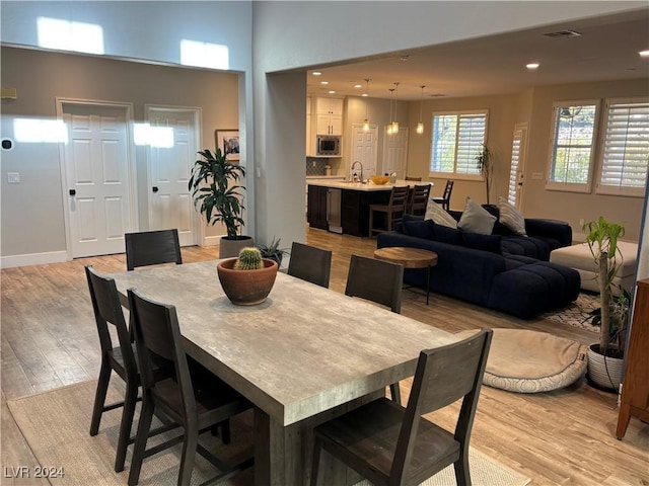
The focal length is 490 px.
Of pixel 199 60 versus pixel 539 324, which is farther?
pixel 199 60

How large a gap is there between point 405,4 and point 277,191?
2.71 meters

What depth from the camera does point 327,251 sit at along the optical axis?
2.98 metres

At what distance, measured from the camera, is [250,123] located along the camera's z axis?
5906mm

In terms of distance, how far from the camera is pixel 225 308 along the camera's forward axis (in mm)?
2330

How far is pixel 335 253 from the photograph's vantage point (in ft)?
23.5

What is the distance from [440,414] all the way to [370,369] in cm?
144

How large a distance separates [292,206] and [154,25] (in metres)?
2.48

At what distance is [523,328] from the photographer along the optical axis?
14.0 ft

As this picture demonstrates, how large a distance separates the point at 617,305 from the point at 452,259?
1786 mm

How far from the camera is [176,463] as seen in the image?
2396 mm

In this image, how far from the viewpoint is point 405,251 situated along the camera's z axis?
5.06m

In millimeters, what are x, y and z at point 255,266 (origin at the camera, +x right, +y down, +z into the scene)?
(-326, 112, 2318)

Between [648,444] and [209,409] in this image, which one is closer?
[209,409]

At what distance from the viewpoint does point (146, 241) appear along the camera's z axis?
10.9 ft

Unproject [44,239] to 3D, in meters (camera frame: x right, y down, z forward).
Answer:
(-3.60, -0.05, 6.34)

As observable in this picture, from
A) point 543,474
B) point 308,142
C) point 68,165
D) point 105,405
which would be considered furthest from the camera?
point 308,142

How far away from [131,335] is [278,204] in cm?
345

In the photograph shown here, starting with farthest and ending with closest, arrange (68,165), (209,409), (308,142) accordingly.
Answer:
(308,142) → (68,165) → (209,409)

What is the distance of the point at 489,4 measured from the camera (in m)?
3.33

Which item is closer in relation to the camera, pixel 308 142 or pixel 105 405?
pixel 105 405

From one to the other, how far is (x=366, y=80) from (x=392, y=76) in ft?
2.05

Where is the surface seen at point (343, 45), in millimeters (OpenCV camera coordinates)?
(173, -1829, 4555)
